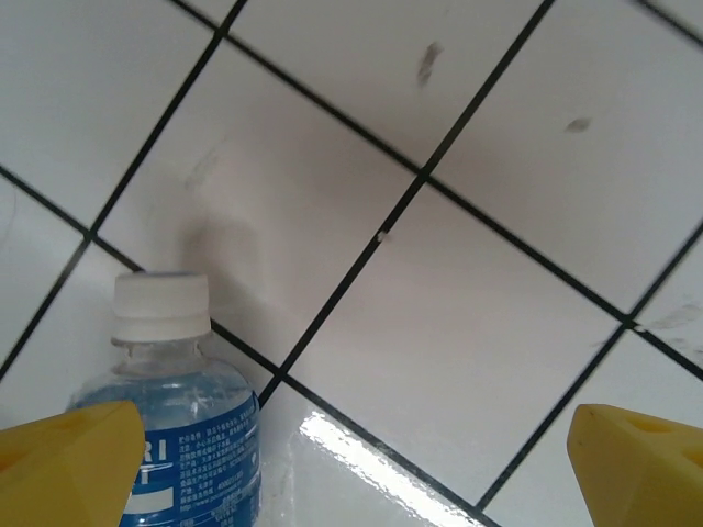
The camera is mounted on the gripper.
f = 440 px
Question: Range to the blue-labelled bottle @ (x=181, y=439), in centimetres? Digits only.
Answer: 12.5

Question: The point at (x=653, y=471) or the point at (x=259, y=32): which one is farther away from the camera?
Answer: point at (x=259, y=32)

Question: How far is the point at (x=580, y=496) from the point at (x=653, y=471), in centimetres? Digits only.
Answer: 13.1

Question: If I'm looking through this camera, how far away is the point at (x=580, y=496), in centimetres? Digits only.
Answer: 17.6

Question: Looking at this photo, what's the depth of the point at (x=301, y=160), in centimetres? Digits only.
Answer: 17.5

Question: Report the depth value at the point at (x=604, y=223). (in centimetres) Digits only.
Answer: 16.9

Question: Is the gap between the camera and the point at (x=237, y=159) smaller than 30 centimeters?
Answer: yep

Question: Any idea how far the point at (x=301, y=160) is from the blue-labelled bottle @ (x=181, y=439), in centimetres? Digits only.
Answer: 10.9

